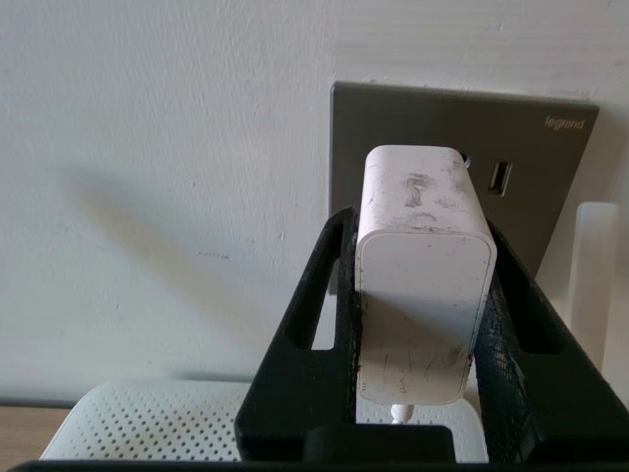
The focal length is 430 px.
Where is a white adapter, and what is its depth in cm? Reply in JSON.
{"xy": [422, 275], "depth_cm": 9.6}
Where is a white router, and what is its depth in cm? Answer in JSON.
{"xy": [151, 420], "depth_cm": 20.8}
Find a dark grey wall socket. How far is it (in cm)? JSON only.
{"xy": [530, 157], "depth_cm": 15.2}
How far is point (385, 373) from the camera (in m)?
0.11
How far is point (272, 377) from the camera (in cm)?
7.4
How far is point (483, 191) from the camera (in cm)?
16.0
